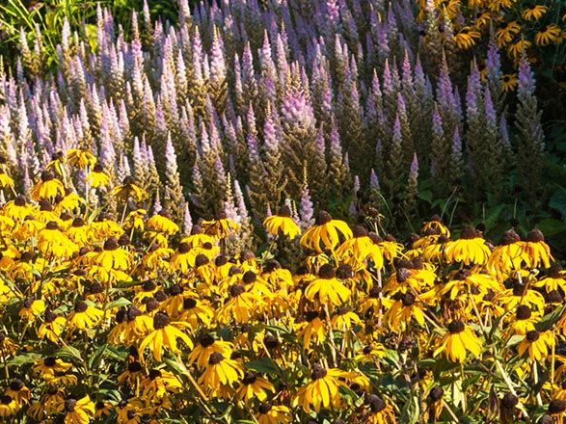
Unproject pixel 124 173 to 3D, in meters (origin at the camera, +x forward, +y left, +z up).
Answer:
(4.98, 0.66, 0.16)

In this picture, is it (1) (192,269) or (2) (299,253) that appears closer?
(1) (192,269)

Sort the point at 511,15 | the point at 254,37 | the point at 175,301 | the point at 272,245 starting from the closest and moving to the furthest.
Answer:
the point at 175,301 → the point at 272,245 → the point at 511,15 → the point at 254,37

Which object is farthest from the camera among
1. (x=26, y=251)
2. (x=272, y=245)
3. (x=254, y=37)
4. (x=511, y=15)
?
(x=254, y=37)

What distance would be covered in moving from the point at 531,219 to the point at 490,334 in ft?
8.06

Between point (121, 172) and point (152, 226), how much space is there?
1438 millimetres

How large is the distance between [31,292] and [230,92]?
2.86 meters

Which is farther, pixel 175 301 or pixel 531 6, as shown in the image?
pixel 531 6

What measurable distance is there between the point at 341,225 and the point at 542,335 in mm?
685

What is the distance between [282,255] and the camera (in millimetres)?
4980

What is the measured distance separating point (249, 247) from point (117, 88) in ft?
5.56

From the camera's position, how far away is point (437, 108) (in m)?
5.30

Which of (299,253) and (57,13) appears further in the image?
(57,13)

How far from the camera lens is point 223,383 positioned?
2.66m

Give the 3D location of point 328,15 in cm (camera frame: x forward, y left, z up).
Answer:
(653, -25, 107)

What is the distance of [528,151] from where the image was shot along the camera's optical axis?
16.6 ft

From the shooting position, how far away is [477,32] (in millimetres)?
5675

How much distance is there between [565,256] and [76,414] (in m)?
2.57

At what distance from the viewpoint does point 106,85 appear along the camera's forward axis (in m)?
6.51

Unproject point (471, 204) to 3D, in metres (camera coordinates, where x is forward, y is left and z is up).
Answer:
(5.13, -0.80, 0.03)

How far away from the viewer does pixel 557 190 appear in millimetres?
5105

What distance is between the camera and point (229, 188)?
4882 millimetres

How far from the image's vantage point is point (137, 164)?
499 centimetres
